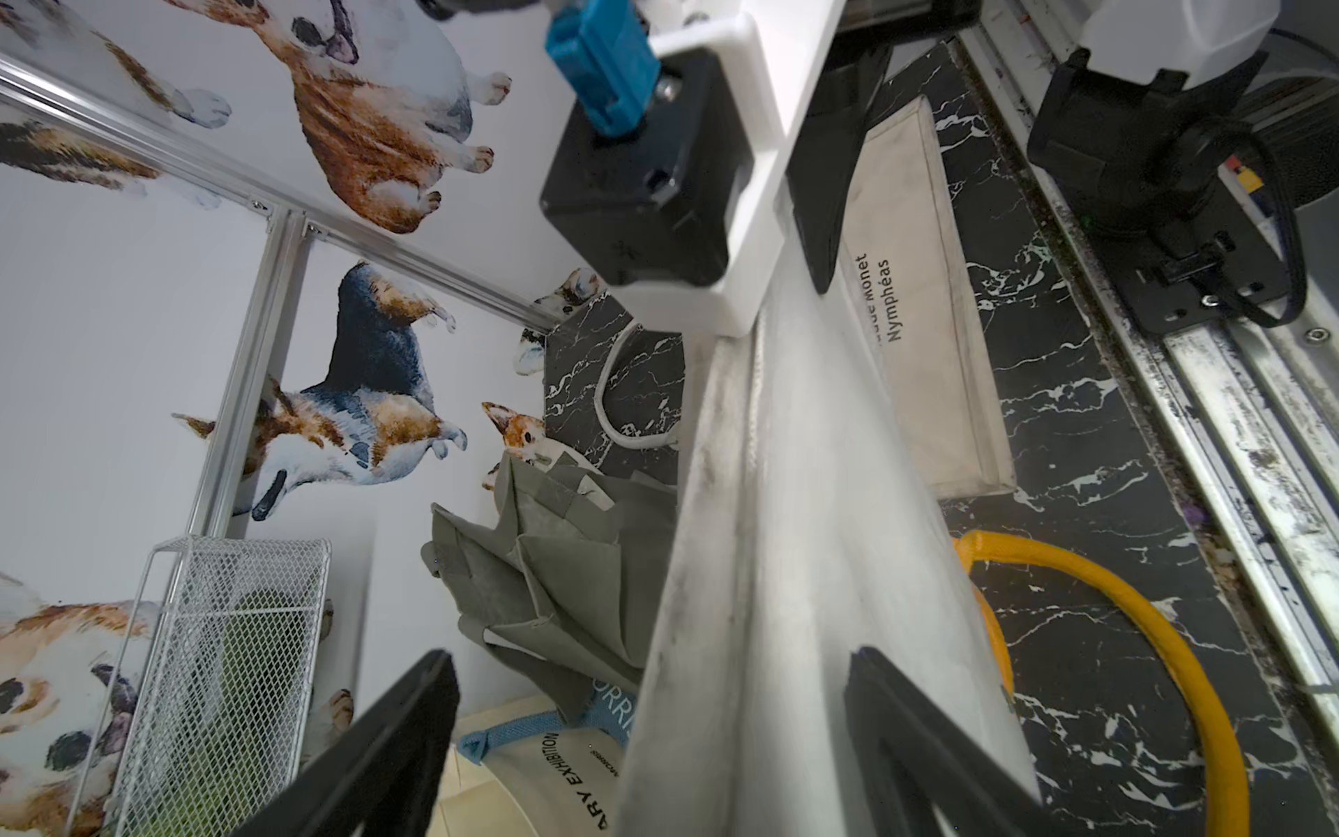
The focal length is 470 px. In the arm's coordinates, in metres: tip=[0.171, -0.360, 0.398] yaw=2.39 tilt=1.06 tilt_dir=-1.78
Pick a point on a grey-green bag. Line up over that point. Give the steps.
Grey-green bag: pixel (555, 579)
Spot straight below the gripper: (656, 673)
Offset right in the picture ≈ -0.259 m
Offset up in the picture ≈ 0.031 m
Picture right, in the arm's axes = (cos(yaw), sin(yaw)) = (cos(2.39), sin(2.39)) = (-0.731, 0.683)
Picture up, in the arm's axes = (-sin(yaw), cos(yaw)) = (-0.683, -0.731)
Move = offset right × picture right + offset up × picture up = -0.259 × (-0.731, 0.683) + 0.031 × (-0.683, -0.731) = (0.168, -0.200) m
Target = tip + move = (0.171, -0.360) + (0.168, -0.200) = (0.339, -0.560) m
Distance to move = √(0.168² + (-0.200)²) = 0.261 m
Lined up to begin with (within 0.02 m)? 0.261 ≥ 0.02, so no
